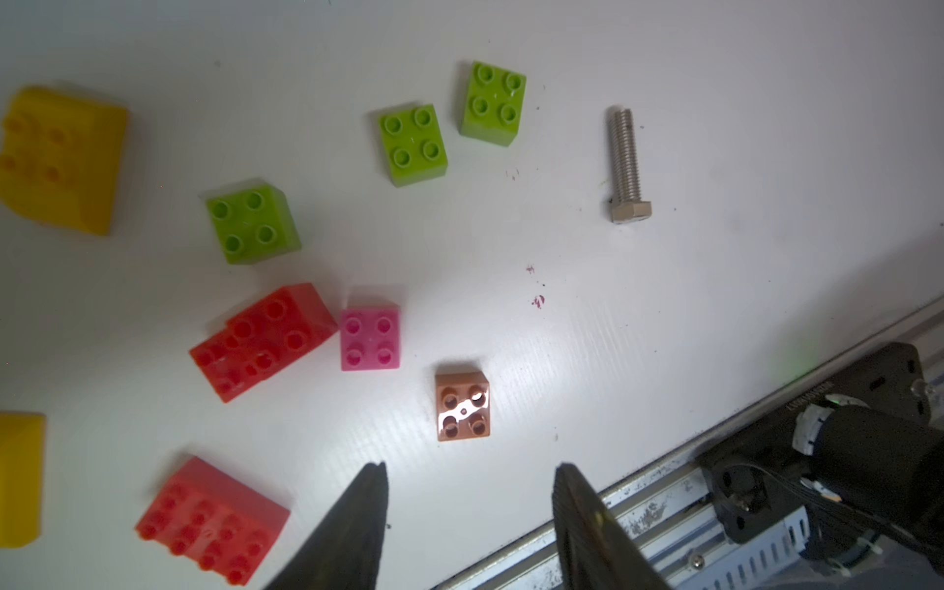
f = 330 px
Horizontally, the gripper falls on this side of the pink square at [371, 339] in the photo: right
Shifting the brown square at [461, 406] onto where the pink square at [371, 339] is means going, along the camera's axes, 49 mm left, 38 mm up and 11 mm back.
